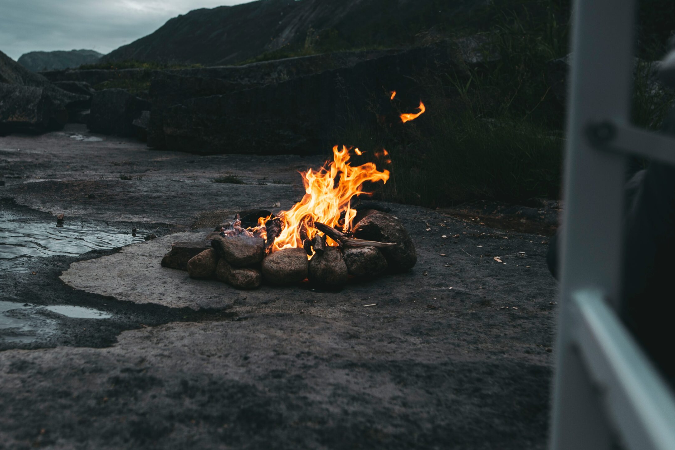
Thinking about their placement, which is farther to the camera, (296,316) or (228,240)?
(228,240)

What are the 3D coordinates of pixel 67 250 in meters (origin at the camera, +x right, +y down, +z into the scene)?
(-1.80, 0.17, 3.48)

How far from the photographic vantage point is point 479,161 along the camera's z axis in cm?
525

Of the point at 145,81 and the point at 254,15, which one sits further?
the point at 254,15

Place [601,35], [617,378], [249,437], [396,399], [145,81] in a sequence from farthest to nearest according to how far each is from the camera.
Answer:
1. [145,81]
2. [396,399]
3. [249,437]
4. [601,35]
5. [617,378]

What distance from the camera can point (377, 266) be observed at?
3180 mm

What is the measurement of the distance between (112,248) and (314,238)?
1471mm

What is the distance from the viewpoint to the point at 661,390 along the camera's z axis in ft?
1.65

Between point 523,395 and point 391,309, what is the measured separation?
1.09 meters

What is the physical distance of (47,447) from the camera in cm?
128

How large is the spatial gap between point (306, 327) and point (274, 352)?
387 mm

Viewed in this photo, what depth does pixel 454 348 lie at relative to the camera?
6.95ft

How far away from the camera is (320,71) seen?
10.2 m

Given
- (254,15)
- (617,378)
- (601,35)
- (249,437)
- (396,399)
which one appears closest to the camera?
(617,378)

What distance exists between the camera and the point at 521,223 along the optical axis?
4.77m

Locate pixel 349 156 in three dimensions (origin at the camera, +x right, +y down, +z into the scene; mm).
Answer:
(131, -785, 6041)

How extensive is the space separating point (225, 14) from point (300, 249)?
72823 millimetres

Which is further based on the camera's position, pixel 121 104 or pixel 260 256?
pixel 121 104

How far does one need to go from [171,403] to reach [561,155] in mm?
4426

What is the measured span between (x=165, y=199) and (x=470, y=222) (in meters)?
2.97

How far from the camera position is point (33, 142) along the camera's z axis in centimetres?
961

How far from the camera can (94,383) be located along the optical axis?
62.6 inches

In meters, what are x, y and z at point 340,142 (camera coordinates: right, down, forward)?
(0.04, -1.19, 7.64)
